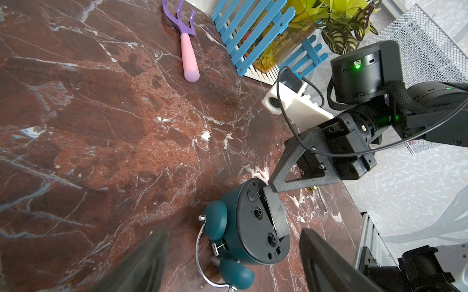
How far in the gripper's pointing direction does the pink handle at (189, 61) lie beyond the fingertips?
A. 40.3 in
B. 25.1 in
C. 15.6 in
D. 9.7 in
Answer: D.
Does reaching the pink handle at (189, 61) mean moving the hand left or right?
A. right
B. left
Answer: B.
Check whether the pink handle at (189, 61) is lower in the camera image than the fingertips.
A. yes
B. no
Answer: B.
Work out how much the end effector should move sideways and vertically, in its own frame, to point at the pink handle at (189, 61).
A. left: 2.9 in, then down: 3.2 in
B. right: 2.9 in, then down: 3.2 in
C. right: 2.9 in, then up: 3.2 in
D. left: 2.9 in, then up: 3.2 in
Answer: D.
